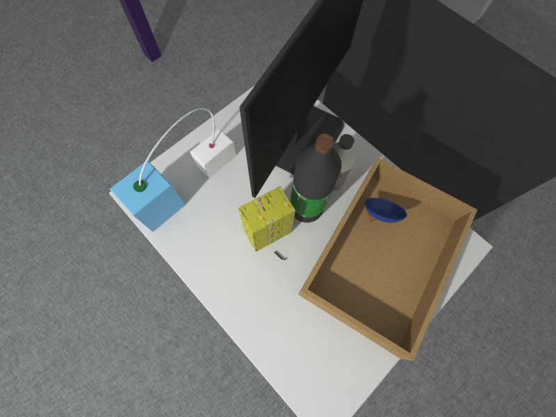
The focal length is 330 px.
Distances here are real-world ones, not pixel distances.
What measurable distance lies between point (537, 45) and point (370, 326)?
2.065m

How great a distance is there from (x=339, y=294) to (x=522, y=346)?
104.8cm

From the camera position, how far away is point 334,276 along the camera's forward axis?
2.565ft

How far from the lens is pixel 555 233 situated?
1473 millimetres

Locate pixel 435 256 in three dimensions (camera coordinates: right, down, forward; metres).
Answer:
(0.386, 0.117, 0.804)

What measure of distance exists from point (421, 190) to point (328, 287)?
0.332 meters

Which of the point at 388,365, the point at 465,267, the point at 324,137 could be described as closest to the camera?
the point at 324,137

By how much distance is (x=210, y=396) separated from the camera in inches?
48.11

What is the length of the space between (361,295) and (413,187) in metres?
0.296

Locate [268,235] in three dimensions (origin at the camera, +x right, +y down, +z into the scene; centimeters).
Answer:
(-2.1, 6.1, 73.1)

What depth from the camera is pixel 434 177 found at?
126.1 cm

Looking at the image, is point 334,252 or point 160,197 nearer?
point 160,197

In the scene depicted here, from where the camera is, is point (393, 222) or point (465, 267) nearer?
point (393, 222)

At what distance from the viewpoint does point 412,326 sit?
72.2cm

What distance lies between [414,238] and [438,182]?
1.814 feet

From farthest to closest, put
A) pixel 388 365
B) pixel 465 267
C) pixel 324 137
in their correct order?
pixel 465 267, pixel 388 365, pixel 324 137

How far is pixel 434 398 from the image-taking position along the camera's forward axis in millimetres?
1234

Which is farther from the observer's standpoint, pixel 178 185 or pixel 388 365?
pixel 178 185

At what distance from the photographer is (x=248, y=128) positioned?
484 mm

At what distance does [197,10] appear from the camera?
1.902 meters

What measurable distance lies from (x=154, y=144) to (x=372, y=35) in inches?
42.46

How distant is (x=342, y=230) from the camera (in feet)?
2.696

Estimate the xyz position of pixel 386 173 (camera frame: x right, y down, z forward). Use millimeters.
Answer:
(274, -89, 832)
